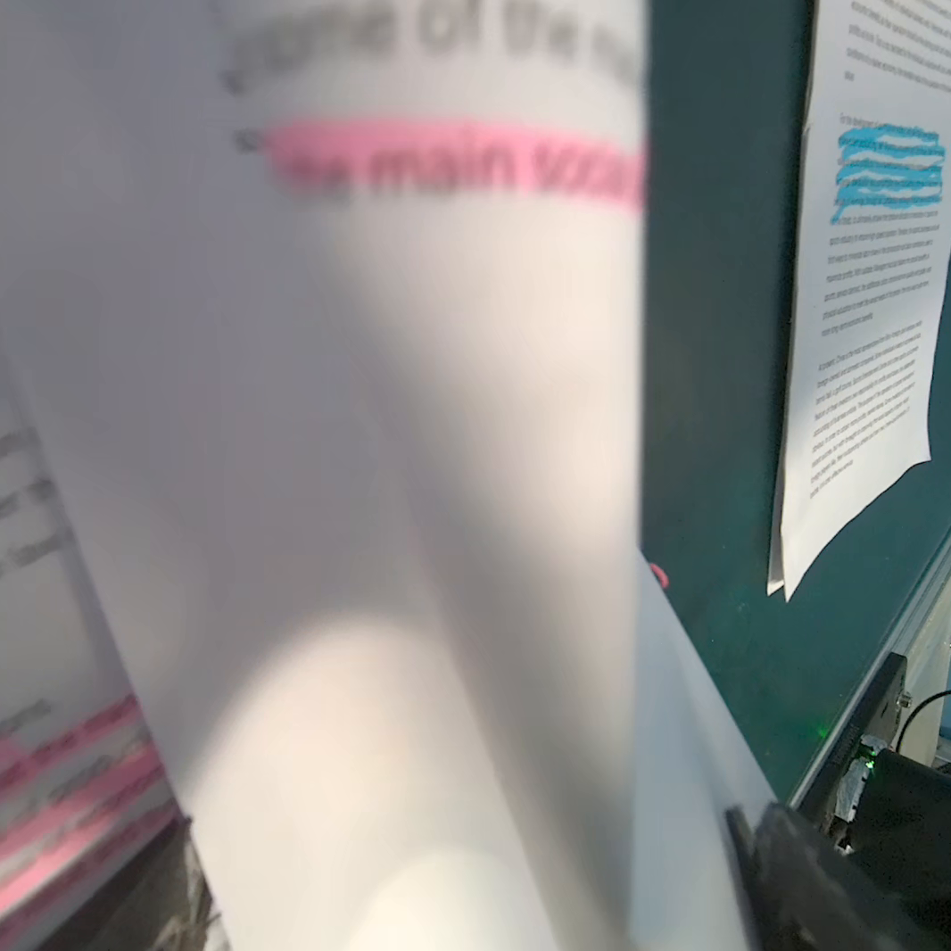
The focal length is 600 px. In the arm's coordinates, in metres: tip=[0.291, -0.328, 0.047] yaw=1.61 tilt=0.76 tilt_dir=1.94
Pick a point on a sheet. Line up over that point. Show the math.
Sheet: pixel (899, 19)
Going straight down, the gripper lands at: (367, 721)
Offset right in the image ~ 0.237 m
Offset up in the image ~ 0.177 m
Image right, in the arm's axes = (cos(yaw), sin(yaw)) = (cos(1.61), sin(1.61)) = (-0.039, 0.999)
Image up, in the arm's axes = (-sin(yaw), cos(yaw)) = (-0.999, -0.039)
Move = offset right * image right + offset up * image up = 0.237 * (-0.039, 0.999) + 0.177 * (-0.999, -0.039) = (-0.186, 0.230) m
New position = tip + move = (0.291, -0.328) + (-0.186, 0.230) = (0.105, -0.098) m
Length of the move = sqrt((-0.186)**2 + 0.230**2) = 0.296 m
Already lined up (within 0.02 m)? 0.296 >= 0.02, so no
